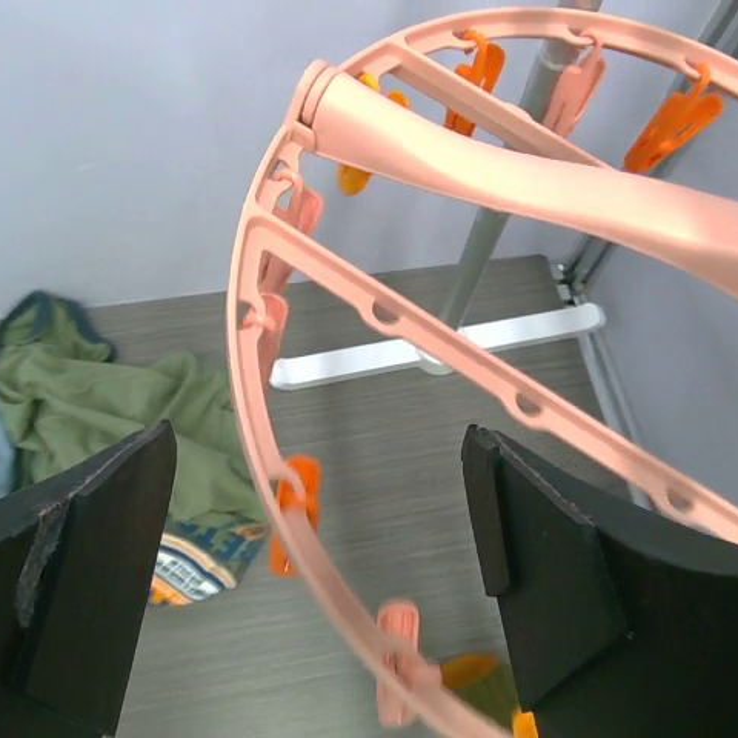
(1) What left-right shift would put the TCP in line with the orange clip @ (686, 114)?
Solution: right by 18.6 centimetres
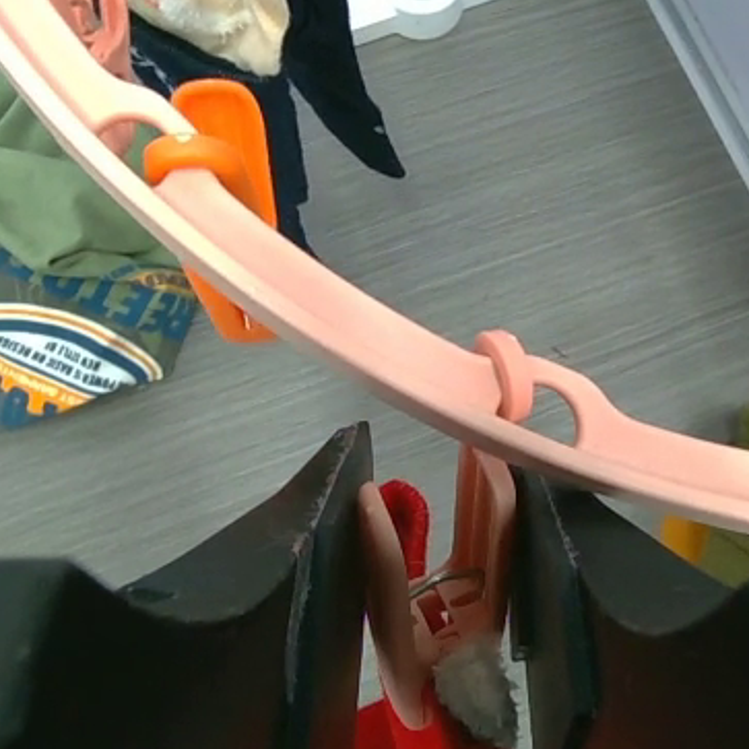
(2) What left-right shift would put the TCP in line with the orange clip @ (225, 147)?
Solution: left by 2.8 centimetres
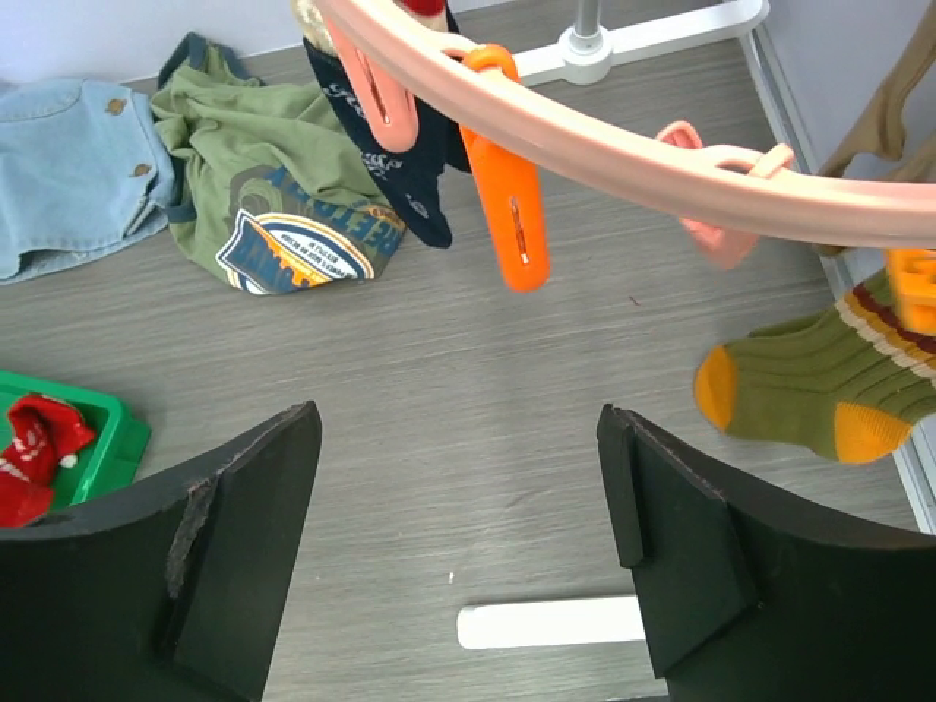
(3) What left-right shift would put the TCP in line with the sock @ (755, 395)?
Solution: right by 21.1 centimetres
